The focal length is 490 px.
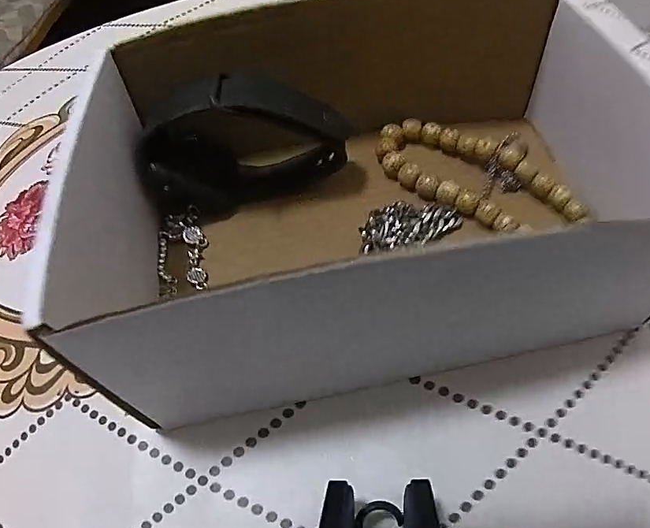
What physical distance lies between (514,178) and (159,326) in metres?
0.148

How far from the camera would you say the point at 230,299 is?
8.9 cm

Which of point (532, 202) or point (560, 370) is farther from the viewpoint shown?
point (532, 202)

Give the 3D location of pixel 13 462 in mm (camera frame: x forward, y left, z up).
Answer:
(139, 116, -64)

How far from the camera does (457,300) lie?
0.349ft

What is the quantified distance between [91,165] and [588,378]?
0.548ft

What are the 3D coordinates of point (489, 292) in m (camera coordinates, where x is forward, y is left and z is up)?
(0.106, -0.038, -0.006)

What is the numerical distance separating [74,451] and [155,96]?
129mm

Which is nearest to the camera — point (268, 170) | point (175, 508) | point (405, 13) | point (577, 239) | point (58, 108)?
point (577, 239)

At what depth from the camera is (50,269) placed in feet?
0.306

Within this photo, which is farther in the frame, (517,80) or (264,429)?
(517,80)

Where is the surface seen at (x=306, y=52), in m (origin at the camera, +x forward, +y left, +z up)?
(0.170, 0.008, 0.080)

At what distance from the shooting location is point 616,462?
12.2 cm

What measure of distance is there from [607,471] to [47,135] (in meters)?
0.314

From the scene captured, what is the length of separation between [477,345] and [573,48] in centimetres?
12.4

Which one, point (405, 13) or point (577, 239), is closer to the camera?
point (577, 239)

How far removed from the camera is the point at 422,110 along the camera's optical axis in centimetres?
20.0

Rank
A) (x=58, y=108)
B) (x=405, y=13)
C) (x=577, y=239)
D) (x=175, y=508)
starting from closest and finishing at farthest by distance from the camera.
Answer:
(x=577, y=239) < (x=175, y=508) < (x=405, y=13) < (x=58, y=108)

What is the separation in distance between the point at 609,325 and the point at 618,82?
0.085m

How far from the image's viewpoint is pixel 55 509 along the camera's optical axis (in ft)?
0.422

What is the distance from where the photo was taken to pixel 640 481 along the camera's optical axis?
0.383 ft

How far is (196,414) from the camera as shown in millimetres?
137

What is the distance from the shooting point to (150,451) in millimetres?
138
